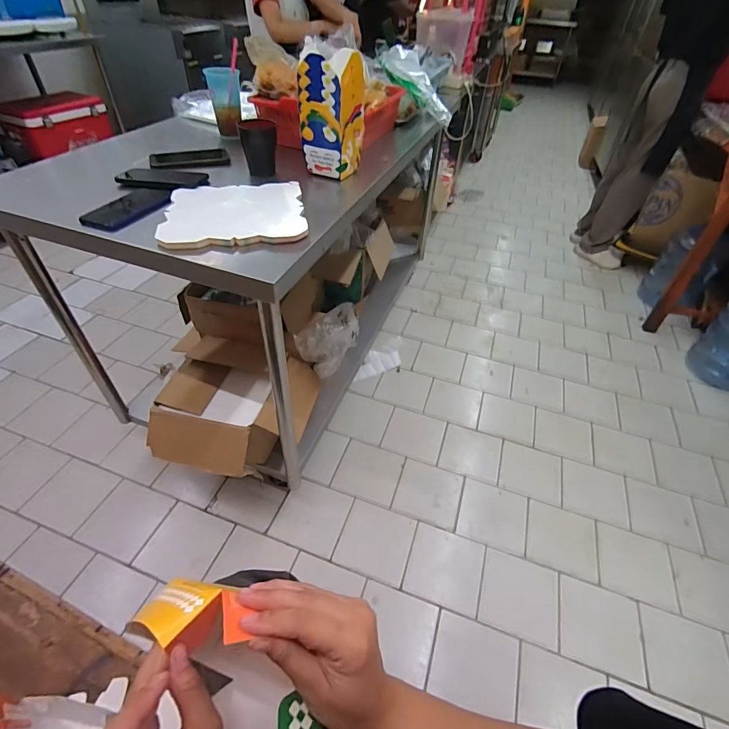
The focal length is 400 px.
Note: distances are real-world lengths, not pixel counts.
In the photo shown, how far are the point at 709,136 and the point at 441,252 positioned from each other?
133.9 centimetres

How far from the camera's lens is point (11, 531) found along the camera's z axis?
1170 millimetres

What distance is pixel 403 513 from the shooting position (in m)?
1.24

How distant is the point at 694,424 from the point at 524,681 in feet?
3.96

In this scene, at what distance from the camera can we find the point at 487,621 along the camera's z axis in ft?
3.42

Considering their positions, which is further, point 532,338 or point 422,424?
point 532,338

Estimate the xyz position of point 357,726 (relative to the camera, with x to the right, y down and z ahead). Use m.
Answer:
(-0.005, 0.247, 0.272)

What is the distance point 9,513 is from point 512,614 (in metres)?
1.51

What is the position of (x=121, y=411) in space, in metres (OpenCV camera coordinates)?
(-0.759, 0.148, 1.241)

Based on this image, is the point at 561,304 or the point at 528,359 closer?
the point at 528,359

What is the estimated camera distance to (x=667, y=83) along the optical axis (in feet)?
6.44

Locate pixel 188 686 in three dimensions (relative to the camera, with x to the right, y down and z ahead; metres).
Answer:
(-0.112, 0.205, 0.252)

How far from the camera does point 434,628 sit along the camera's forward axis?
1033 millimetres

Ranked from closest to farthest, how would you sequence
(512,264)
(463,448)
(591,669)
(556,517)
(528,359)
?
(591,669) < (556,517) < (463,448) < (528,359) < (512,264)

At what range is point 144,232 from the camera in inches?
26.75

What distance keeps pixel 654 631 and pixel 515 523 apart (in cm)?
40.6

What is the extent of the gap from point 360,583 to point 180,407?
0.68m

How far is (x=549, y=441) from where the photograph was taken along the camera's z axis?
1.46 meters

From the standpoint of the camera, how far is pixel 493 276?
2.31 m

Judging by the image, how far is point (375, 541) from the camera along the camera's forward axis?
117.6 cm

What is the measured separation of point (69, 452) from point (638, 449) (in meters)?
2.02

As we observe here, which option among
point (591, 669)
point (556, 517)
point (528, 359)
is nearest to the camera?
point (591, 669)

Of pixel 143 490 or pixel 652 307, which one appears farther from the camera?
pixel 652 307
